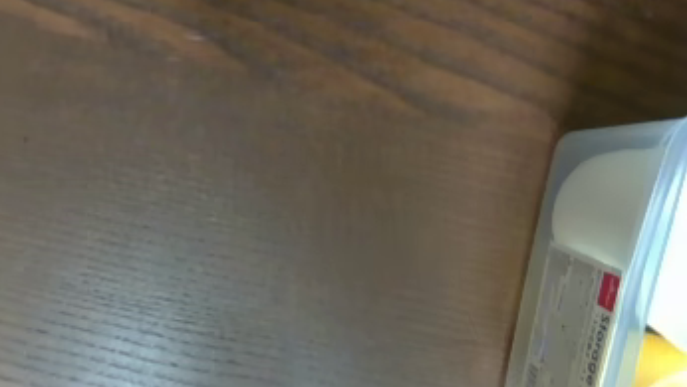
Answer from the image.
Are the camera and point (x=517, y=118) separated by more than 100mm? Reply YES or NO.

YES

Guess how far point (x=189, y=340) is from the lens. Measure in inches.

about 11.1in

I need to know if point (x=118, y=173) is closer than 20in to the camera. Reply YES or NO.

YES

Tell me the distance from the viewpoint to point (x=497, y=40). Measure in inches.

about 11.4in

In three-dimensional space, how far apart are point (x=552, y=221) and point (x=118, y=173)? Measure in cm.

about 19.1cm

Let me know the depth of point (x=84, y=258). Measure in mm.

about 269mm

